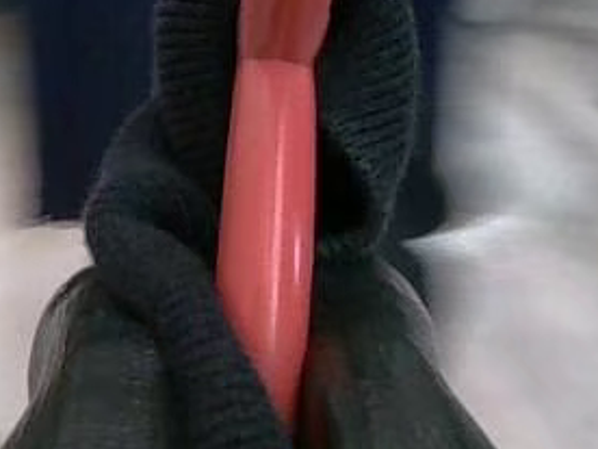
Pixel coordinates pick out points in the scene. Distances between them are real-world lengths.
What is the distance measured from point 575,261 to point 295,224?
0.952 meters

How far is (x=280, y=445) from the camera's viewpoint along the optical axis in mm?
61

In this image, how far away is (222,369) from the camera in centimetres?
6.4

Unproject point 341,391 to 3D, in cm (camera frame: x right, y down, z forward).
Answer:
(0.3, 1.3, 6.7)

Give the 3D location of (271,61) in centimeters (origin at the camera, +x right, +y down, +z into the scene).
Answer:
(-0.3, -1.5, 8.1)

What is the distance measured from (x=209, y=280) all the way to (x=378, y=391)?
0.68 inches

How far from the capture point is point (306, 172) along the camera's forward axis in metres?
0.079

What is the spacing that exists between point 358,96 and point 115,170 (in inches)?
1.01

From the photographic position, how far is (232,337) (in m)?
0.068

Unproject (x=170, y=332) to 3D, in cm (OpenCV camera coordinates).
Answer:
(-1.0, 0.8, 6.7)

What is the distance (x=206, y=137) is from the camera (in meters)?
0.088

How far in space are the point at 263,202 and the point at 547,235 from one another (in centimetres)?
96.6

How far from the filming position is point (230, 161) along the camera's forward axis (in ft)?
0.262

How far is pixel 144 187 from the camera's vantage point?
86 millimetres

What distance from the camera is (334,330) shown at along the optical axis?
2.93 inches

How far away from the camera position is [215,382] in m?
0.063
